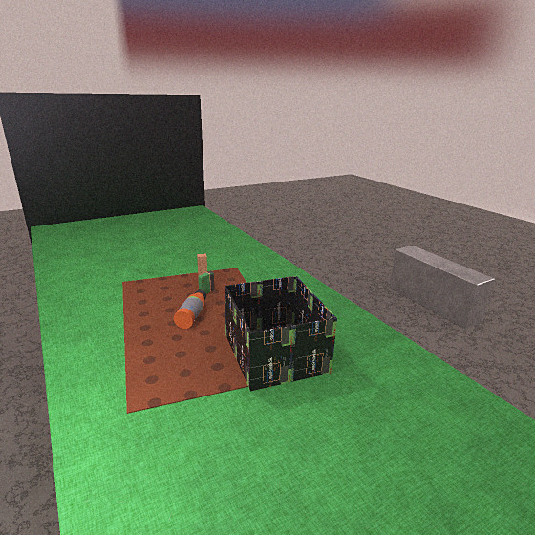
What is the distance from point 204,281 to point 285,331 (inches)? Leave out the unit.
15.3
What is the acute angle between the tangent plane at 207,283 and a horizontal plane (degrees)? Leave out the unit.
90
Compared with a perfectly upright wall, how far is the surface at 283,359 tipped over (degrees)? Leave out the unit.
0
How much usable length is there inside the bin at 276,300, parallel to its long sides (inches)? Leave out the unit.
6.9
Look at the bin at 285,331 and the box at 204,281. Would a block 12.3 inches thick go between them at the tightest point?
no
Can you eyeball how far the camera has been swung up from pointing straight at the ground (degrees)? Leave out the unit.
66
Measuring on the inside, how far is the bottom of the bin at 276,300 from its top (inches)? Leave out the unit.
4.6
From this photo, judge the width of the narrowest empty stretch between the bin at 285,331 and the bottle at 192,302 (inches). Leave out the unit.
3.0
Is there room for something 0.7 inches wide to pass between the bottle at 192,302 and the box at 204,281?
yes
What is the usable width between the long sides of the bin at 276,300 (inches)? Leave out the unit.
6.0
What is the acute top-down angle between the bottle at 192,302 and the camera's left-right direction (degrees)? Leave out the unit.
80
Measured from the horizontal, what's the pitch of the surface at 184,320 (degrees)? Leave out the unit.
90
